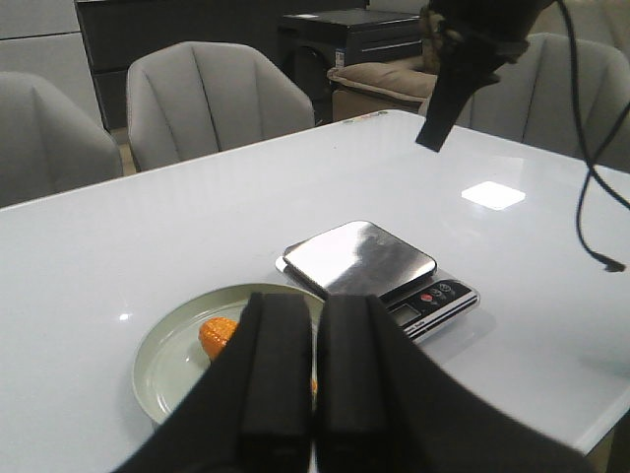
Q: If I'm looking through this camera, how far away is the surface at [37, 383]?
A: 45.4 centimeters
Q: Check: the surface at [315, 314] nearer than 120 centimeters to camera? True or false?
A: true
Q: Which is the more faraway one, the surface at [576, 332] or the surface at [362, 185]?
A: the surface at [362, 185]
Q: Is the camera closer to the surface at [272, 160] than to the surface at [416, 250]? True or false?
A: false
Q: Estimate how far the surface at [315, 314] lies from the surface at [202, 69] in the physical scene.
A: 93.5 centimeters
